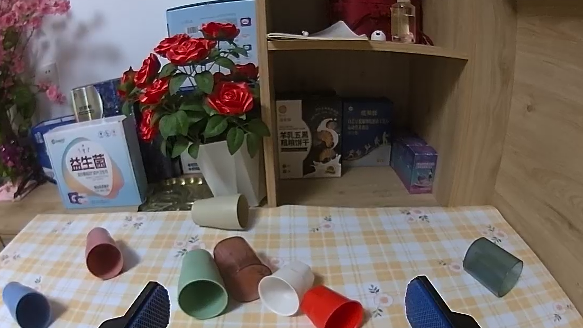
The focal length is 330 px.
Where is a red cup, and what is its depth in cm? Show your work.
Pixel: (338, 325)
Endpoints: (314, 325), (347, 298)
Size in pixels = √((347 - 314)² + (325 - 298)²) = 43 px
Physical size ≈ 5.2 cm
Distance from the camera = focal length · physical size / size in pixels = 330 · 5.2 / 43 = 39.9 cm
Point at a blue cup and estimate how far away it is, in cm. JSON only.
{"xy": [29, 308], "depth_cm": 38.5}
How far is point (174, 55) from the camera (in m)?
0.499
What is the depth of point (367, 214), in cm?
67.5
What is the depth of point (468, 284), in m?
0.463
